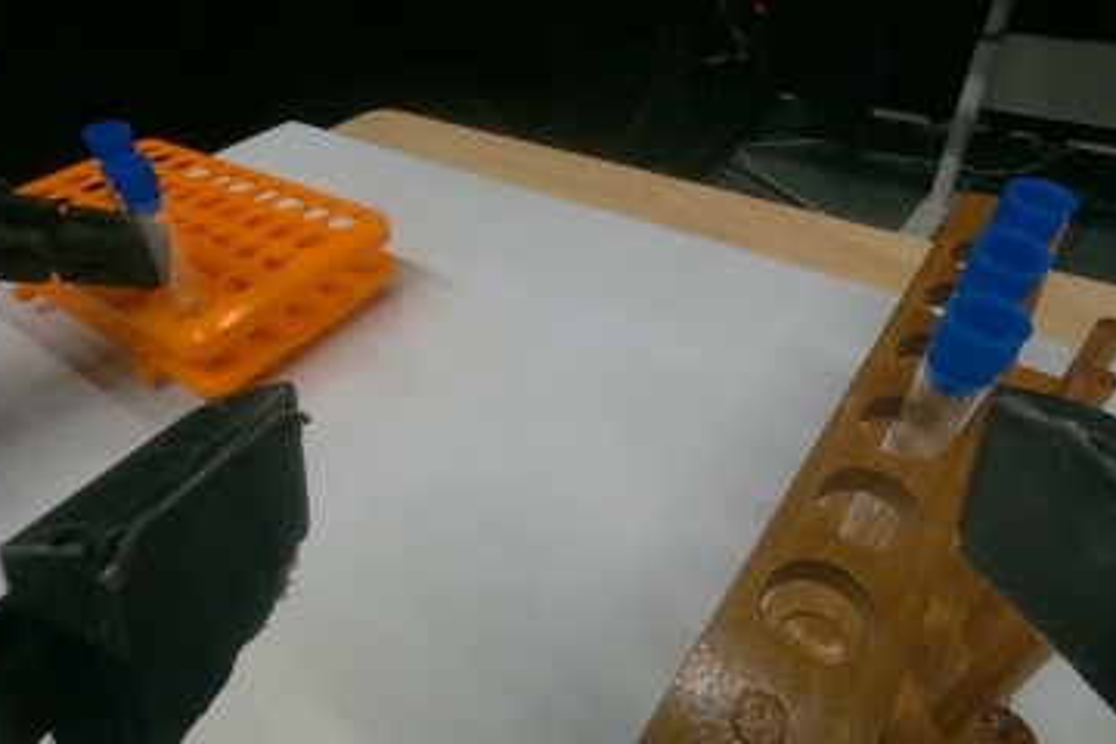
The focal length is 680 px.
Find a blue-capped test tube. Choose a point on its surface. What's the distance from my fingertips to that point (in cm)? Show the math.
Where the fingertips would meet: pixel (616, 410), depth ~ 11.2 cm
Blue-capped test tube: pixel (131, 175), depth ~ 25.2 cm
Ahead = object depth - fingertip depth = 25.2 - 11.2 = 14.0 cm
Right of the fingertips ~ -17.1 cm
Down from the fingertips ~ -8.0 cm
Total distance = sqrt(ahead**2 + right**2 + down**2) = sqrt(14.0**2 + (-17.1)**2 + (-8.0)**2) = 23.5 cm
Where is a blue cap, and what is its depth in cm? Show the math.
Location: (987, 327)
Edge pixels: (952, 394), (999, 300)
Span in the image = sqrt((999 - 952)**2 + (394 - 300)**2) = 105 px
Real span ~ 2.2 cm
Depth = focal length * real span / span in the image = 680 * 2.2 / 105 = 14.2 cm
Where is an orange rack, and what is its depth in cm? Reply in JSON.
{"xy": [292, 261], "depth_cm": 32.7}
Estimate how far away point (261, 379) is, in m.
0.333
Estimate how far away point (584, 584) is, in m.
0.238
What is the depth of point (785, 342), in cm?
32.6
